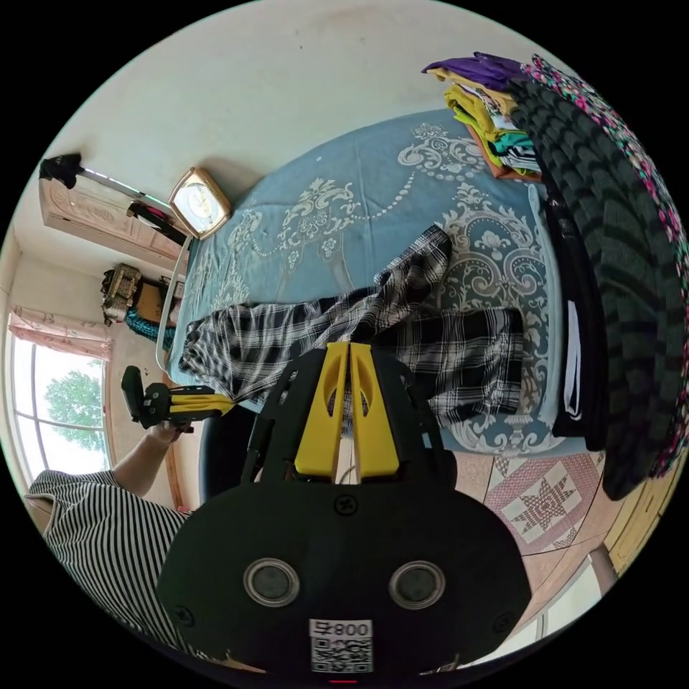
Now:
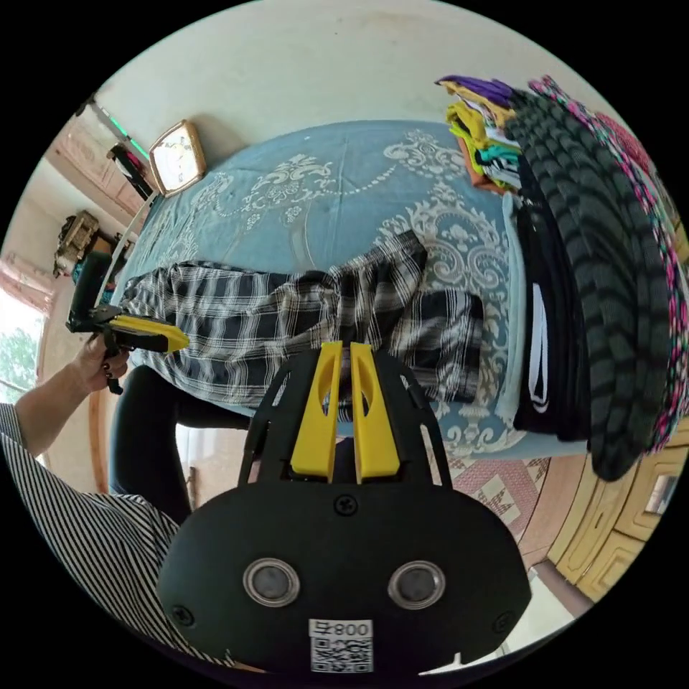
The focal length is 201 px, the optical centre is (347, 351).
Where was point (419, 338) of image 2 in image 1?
[464, 359]
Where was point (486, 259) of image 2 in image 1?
[522, 263]
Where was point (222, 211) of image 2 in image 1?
[261, 251]
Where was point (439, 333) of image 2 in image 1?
[482, 351]
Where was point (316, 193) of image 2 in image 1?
[345, 221]
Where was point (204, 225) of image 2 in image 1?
[248, 266]
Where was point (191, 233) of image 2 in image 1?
[238, 275]
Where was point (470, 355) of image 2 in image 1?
[512, 369]
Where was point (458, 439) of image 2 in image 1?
[504, 444]
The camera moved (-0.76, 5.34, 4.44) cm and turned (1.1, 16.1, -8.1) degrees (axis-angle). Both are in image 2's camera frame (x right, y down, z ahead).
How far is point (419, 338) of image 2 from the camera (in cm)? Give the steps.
Same point in image 1: (464, 359)
Lens distortion: too large to triangulate
Depth ≈ 25.8 cm
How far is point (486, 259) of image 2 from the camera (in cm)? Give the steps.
Same point in image 1: (522, 263)
Lens distortion: too large to triangulate
Depth ≈ 27.7 cm
